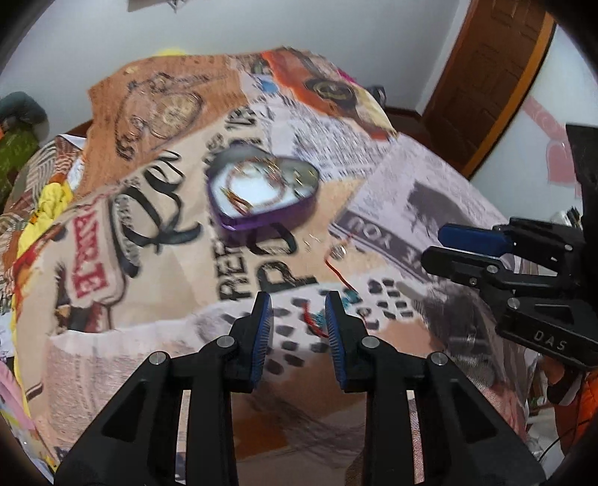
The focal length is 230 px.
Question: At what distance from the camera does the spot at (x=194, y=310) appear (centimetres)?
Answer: about 14.0 cm

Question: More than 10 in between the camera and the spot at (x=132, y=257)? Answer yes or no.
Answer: no

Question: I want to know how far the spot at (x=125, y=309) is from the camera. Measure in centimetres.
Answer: about 14.0 cm

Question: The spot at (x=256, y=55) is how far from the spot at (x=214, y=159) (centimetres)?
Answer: about 66.3 cm

